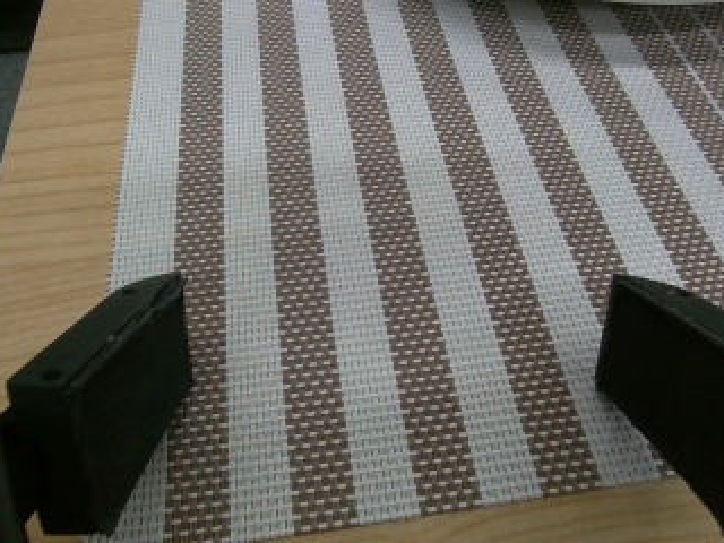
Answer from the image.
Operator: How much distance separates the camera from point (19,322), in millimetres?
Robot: Looks like 104 millimetres.
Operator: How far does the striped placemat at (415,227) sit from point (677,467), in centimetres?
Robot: My estimate is 6.8 centimetres.
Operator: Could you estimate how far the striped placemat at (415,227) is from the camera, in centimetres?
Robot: Around 11.7 centimetres.
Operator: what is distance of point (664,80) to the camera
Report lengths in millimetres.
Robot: About 143 millimetres.
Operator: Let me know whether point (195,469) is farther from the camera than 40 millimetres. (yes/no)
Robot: yes
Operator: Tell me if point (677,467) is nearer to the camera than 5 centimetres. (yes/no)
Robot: no
